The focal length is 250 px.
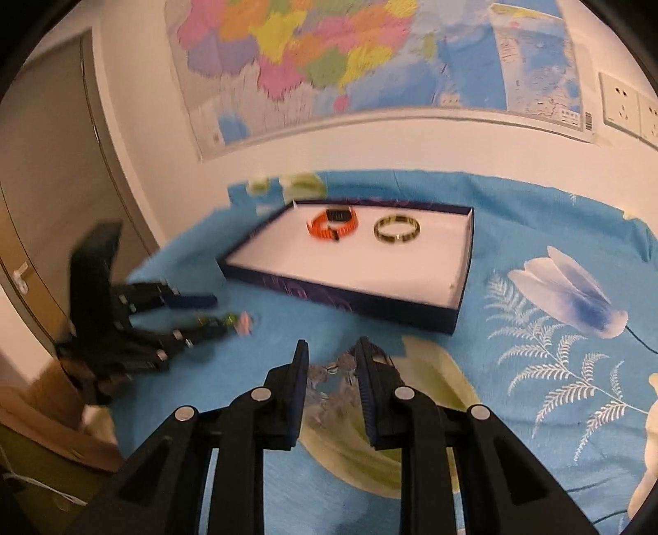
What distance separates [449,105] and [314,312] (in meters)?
0.36

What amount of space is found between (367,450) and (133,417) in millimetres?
238

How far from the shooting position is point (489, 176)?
1.034ft

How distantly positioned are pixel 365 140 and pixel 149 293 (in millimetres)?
405

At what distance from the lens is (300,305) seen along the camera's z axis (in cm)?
25.7

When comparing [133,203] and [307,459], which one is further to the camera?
[133,203]

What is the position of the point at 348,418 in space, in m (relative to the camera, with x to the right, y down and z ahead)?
(0.013, 0.093, 0.158)

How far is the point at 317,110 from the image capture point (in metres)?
0.39

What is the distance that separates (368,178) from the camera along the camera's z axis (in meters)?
0.42

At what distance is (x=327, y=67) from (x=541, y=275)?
44.6 cm

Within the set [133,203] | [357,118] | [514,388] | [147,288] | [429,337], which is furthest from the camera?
[133,203]

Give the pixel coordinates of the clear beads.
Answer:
[335, 370]

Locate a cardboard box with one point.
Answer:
(54, 415)

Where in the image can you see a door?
[49, 185]

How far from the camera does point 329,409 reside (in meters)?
0.17

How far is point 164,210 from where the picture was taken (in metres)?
0.99

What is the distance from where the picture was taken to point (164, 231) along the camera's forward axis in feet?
3.79

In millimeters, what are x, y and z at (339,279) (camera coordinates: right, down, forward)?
(10, -6, 274)

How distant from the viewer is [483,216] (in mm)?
301

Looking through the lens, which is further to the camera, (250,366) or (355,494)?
(250,366)
